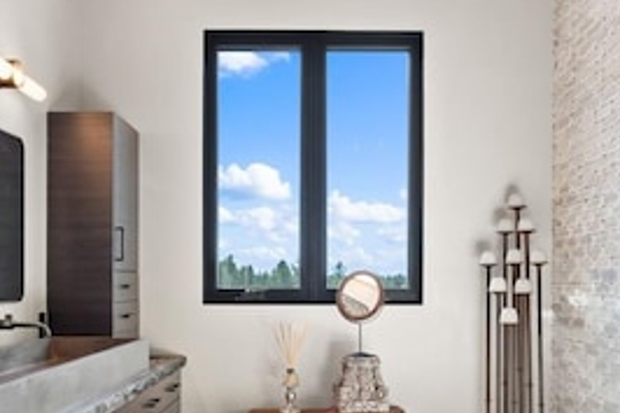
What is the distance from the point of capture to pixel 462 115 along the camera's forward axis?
4.03 metres

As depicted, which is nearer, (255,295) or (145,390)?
(145,390)

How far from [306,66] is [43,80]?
55.8 inches

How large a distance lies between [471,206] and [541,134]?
1.86ft

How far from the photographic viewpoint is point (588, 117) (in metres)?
3.47

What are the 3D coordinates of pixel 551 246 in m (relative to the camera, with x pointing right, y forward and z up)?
(1.36, 3.89, -0.23)

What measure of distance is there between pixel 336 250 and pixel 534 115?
4.44 ft

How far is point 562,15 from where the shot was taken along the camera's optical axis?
3908mm

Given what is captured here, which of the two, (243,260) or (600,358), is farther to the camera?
(243,260)

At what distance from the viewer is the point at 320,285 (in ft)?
13.1

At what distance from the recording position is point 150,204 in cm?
402

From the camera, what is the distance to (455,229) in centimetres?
395

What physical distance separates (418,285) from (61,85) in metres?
2.25

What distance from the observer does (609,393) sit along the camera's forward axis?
3.05 meters

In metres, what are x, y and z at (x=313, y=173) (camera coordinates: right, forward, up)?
(0.02, 4.09, 0.17)

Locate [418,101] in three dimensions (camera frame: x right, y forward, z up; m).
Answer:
(0.62, 4.08, 0.58)

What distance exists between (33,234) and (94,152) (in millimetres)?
506

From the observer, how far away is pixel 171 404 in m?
3.56

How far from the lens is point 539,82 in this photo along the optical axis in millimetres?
4041

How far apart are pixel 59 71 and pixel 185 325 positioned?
5.01ft

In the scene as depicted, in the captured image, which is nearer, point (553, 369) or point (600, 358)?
point (600, 358)
